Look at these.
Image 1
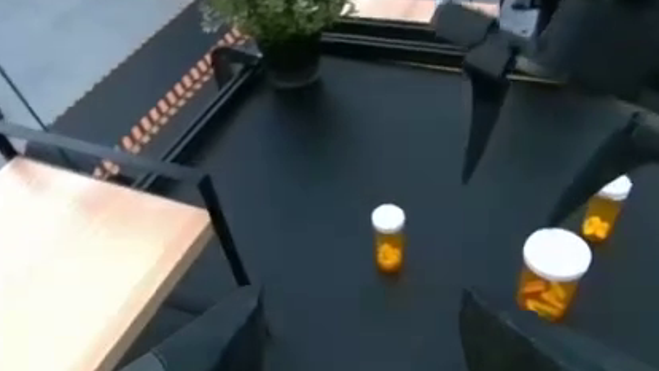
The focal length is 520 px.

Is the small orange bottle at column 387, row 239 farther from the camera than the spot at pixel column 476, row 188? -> no
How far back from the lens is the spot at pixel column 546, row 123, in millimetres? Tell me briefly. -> Around 583 mm.
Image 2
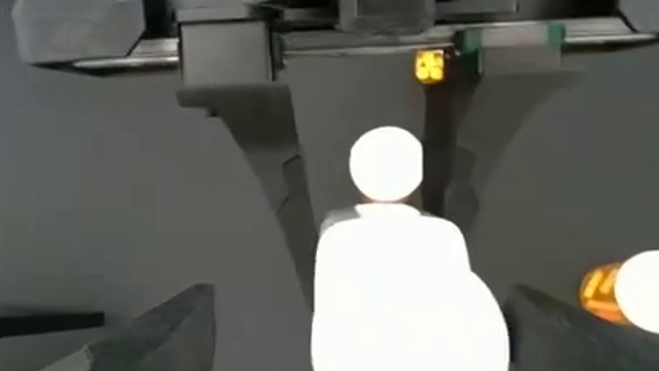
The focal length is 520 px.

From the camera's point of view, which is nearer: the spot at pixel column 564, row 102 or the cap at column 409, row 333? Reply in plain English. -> The cap at column 409, row 333, by the look of it.
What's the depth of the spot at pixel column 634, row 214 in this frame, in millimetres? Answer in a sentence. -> It's roughly 359 mm from the lens.
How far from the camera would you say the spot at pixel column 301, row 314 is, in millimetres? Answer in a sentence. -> I'd say 361 mm.
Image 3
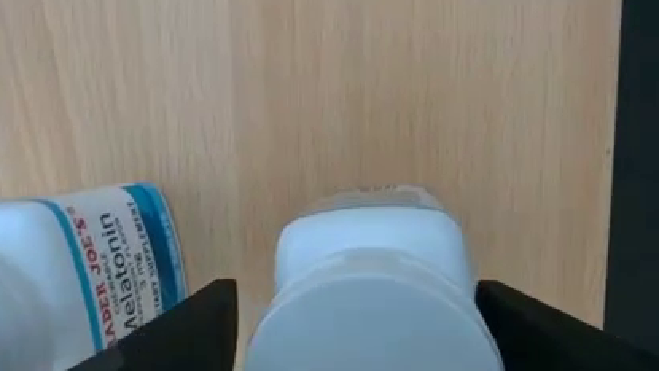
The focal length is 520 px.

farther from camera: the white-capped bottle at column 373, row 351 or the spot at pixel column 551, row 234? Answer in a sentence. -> That's the spot at pixel column 551, row 234.
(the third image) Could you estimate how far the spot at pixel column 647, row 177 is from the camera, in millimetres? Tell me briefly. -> 148 mm.
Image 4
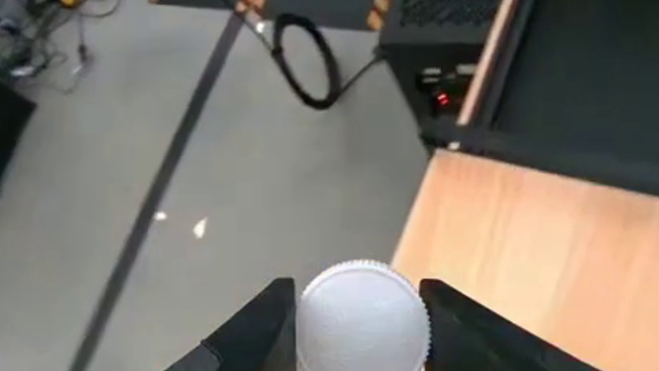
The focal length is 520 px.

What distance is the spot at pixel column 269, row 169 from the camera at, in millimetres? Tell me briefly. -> Looks like 1522 mm.
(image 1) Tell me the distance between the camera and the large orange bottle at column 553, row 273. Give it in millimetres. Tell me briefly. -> Roughly 365 mm from the viewpoint.
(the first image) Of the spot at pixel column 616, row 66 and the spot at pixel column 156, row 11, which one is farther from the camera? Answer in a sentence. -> I'd go with the spot at pixel column 156, row 11.
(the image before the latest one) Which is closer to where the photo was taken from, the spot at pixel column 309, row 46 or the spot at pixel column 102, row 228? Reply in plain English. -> The spot at pixel column 102, row 228, by the look of it.
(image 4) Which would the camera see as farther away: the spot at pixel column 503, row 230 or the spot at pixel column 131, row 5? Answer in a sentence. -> It would be the spot at pixel column 131, row 5.
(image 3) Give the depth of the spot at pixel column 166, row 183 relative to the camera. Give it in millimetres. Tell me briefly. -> Around 154 mm.
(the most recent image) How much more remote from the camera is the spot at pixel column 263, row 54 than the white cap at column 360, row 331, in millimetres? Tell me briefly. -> 1606 mm.
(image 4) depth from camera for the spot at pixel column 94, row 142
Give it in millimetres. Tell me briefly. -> About 1847 mm.
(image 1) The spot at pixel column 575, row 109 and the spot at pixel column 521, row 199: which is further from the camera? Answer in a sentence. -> The spot at pixel column 575, row 109 is deeper.
